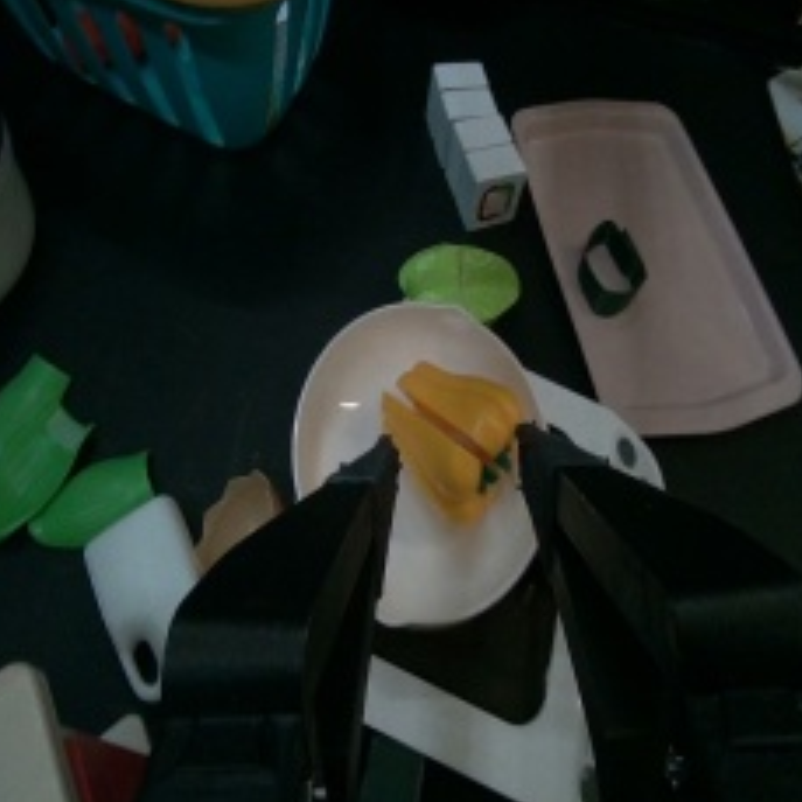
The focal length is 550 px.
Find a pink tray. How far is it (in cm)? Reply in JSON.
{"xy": [698, 306], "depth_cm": 39.7}
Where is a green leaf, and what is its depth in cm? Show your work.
Pixel: (464, 278)
Endpoints: (408, 262), (518, 297)
Size in the image = sqrt((518 - 408)^2 + (297 - 262)^2) = 115 px
Physical size: about 7.1 cm
Distance from the camera = focal length * physical size / size in the image = 550 * 7.1 / 115 = 34.0 cm
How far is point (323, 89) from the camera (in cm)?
43.8
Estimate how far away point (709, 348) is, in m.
0.382
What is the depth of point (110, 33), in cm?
35.6
